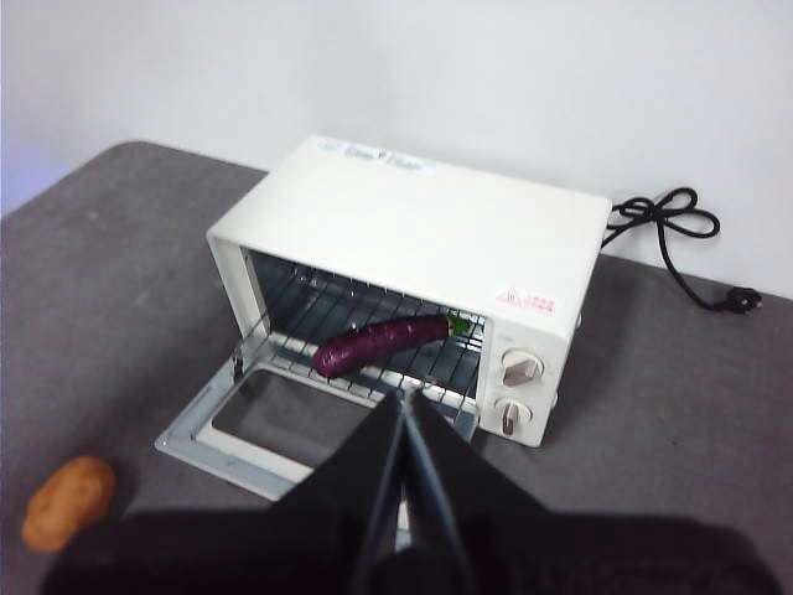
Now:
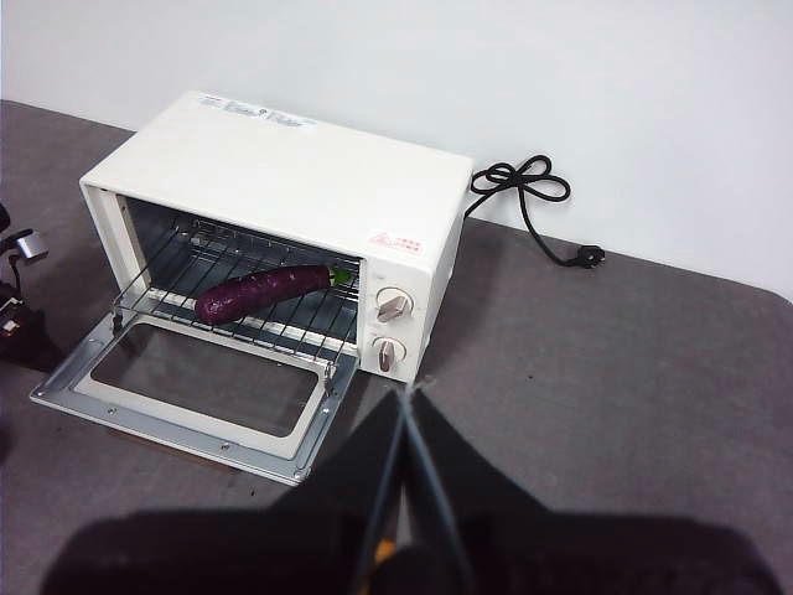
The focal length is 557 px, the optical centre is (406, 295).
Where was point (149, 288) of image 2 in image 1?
[269, 333]
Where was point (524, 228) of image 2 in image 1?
[662, 266]
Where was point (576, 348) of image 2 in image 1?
[730, 411]
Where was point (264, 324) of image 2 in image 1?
[381, 373]
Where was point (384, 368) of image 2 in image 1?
[507, 431]
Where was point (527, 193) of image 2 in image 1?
[667, 229]
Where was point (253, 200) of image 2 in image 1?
[373, 252]
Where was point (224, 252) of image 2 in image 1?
[343, 294]
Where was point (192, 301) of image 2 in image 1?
[311, 348]
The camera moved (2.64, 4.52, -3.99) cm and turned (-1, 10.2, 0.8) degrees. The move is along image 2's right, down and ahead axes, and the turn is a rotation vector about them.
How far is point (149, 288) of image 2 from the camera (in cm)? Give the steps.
Same point in image 1: (269, 333)
Lens distortion: small
With the camera's turn undone = (269, 333) rotated by (1, -10.2, -0.8) degrees = (159, 328)
Parallax in y = 328 - 288 = 40 px
Pixels from centre = 328 - 295 = 33 px
Depth = (focal length × move down - pixels from centre × move ahead) / parallax = (557 × 4.52 - 33 × (-3.99)) / 40 = (2517.64 - (-131.67)) / 40 = 2649.31 / 40 = 66.2 cm
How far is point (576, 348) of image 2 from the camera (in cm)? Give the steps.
Same point in image 1: (730, 411)
Lens distortion: small
With the camera's turn undone = (730, 411) rotated by (1, -10.2, -0.8) degrees = (609, 388)
Parallax in y = 388 - 348 = 40 px
Pixels from centre = 388 - 295 = 93 px
Depth = (focal length × move down - pixels from centre × move ahead) / parallax = (557 × 4.52 - 93 × (-3.99)) / 40 = (2517.64 - (-371.07)) / 40 = 2888.71 / 40 = 72.2 cm
